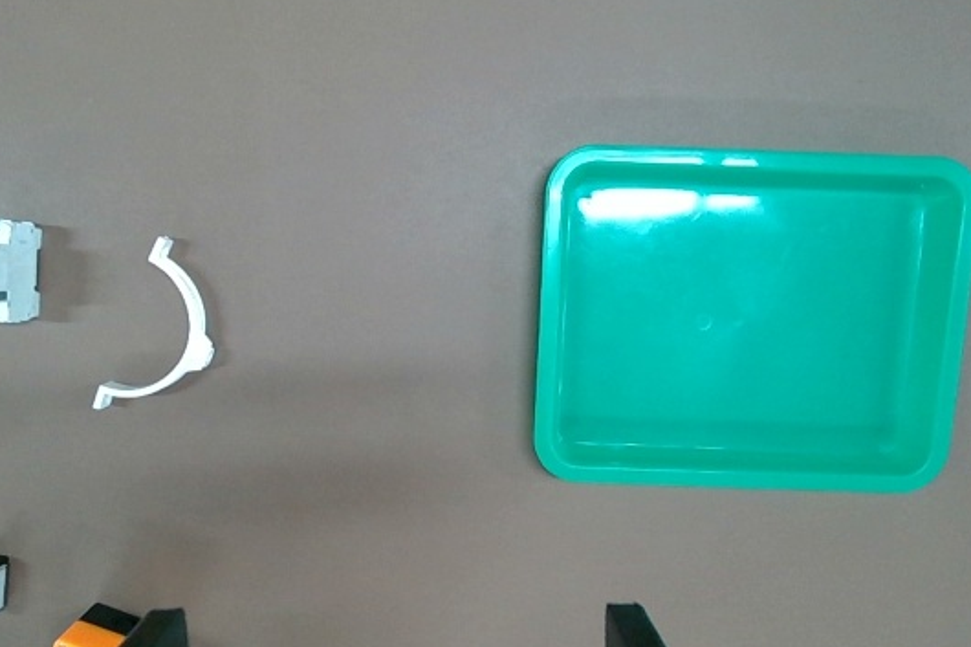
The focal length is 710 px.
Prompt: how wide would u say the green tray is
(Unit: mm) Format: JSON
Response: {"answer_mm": 334}

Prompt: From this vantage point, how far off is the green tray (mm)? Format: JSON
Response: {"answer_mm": 570}

